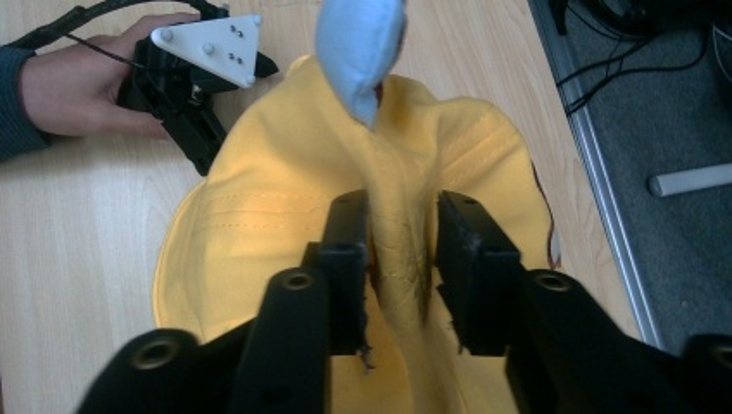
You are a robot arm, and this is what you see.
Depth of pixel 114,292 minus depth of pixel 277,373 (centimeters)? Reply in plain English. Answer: Measured from the camera, pixel 114,292 sits behind pixel 277,373 by 27 cm.
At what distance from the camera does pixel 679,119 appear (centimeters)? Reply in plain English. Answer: The range from the camera to pixel 679,119 is 133 cm.
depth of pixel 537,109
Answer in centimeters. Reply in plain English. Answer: The image puts pixel 537,109 at a depth of 46 cm.
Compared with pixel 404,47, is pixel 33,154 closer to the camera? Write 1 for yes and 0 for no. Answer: 1
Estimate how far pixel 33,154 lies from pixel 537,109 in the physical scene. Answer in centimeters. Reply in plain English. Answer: The estimated distance from pixel 33,154 to pixel 537,109 is 52 cm.
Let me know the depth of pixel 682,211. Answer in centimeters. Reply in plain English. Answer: Pixel 682,211 has a depth from the camera of 125 cm.
